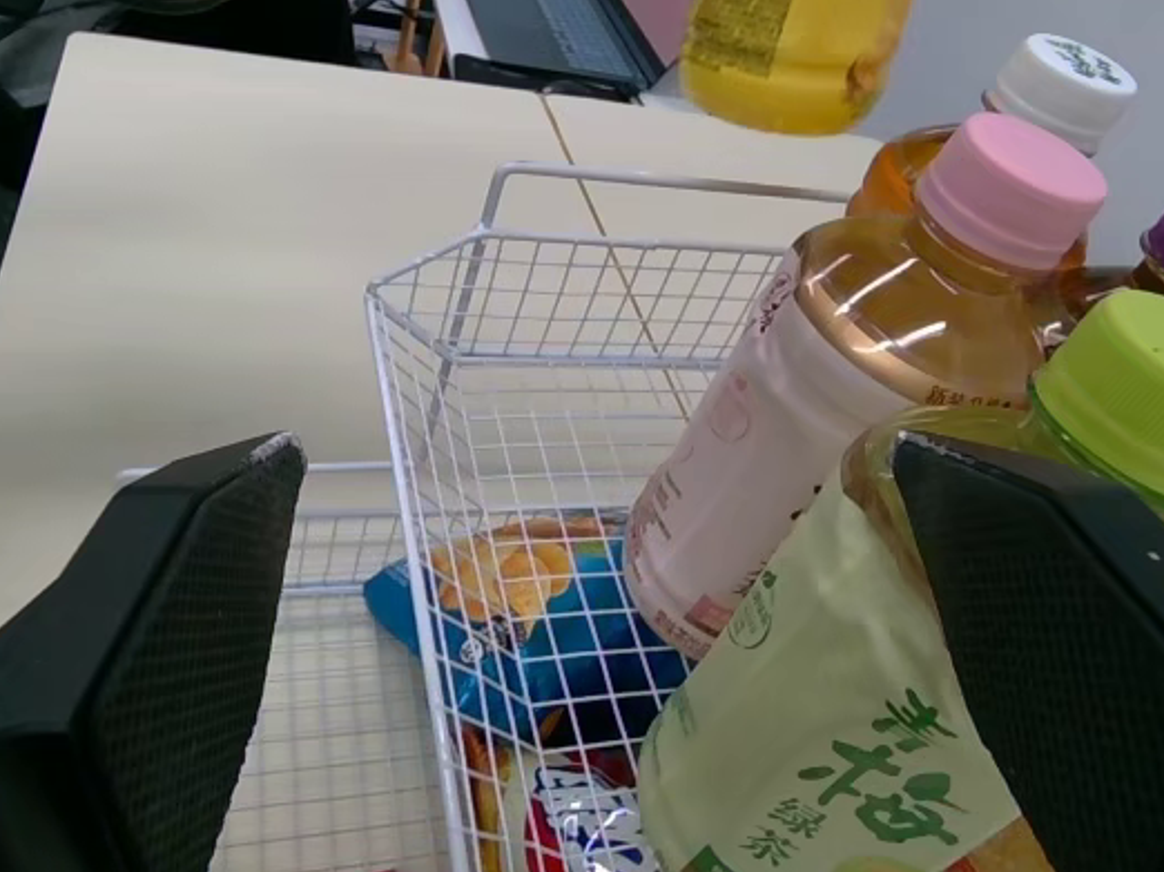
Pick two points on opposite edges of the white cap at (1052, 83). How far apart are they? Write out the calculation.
Physical size ≈ 2.8 cm
Endpoints: (1008, 62), (1121, 116)
Apparent size = sqrt((1121 - 1008)^2 + (116 - 62)^2) = 125 px
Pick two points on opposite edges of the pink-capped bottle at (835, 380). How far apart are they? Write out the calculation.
Physical size ≈ 14.5 cm
Endpoints: (627, 543), (1100, 175)
Apparent size = sqrt((1100 - 627)^2 + (543 - 175)^2) = 599 px
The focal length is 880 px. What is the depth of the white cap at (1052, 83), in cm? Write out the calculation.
Depth = focal length * physical size / apparent size = 880 * 2.8 / 125 = 19.7 cm
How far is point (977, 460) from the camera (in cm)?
8.8
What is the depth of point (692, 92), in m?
0.250
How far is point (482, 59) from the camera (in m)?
1.050
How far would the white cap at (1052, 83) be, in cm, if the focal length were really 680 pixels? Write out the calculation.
Depth = focal length * physical size / apparent size = 680 * 2.8 / 125 = 15.2 cm
